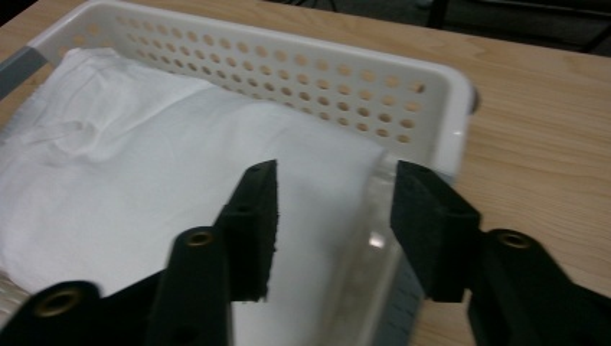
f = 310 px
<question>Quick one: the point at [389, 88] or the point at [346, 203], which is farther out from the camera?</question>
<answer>point at [389, 88]</answer>
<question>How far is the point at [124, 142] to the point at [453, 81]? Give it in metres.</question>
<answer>0.186</answer>
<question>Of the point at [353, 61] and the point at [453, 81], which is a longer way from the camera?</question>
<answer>point at [353, 61]</answer>
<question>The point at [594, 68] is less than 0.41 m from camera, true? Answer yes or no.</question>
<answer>Yes</answer>
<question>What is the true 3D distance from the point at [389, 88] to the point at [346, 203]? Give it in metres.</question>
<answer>0.084</answer>
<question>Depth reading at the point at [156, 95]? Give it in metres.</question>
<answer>0.197</answer>
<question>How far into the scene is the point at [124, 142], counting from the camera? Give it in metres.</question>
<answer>0.183</answer>
